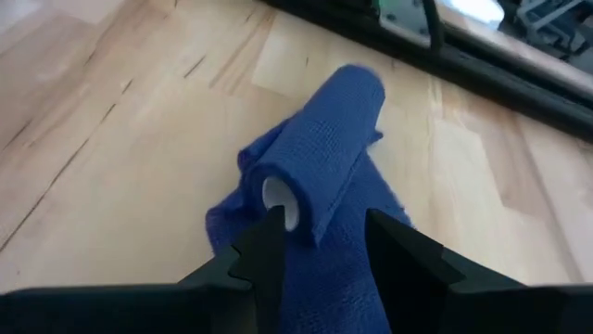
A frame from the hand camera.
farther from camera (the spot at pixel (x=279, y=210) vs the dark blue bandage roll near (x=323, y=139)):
The dark blue bandage roll near (x=323, y=139)
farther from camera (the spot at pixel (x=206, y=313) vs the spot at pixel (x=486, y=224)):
The spot at pixel (x=486, y=224)
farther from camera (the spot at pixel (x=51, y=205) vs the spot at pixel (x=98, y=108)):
The spot at pixel (x=98, y=108)
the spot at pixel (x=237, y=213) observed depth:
4.8 inches
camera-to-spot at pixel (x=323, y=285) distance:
4.7 inches
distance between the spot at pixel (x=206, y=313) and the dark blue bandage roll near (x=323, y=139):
3.7 inches
